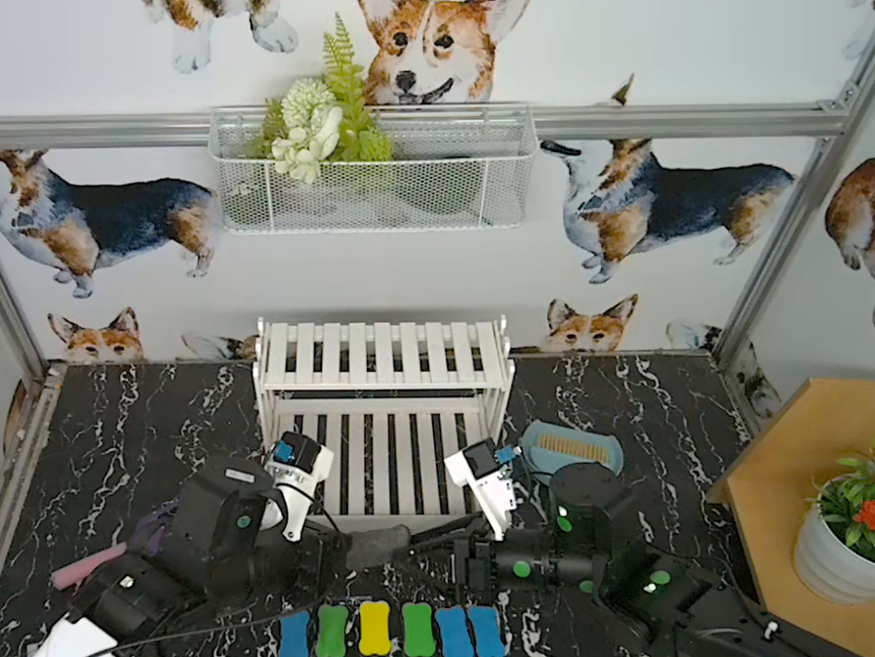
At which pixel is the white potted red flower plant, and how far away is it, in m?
(868, 533), 0.777 m
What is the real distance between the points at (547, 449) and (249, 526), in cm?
66.1
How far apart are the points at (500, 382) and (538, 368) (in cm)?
43.4
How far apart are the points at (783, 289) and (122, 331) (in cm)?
106.7
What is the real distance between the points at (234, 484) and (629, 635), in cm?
34.2
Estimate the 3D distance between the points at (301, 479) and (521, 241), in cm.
64.3
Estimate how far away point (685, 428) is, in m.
1.148
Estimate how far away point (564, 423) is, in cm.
116.1
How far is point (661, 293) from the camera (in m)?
1.198
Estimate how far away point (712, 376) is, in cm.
123.0
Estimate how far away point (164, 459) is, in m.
1.115
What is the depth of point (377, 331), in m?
0.890
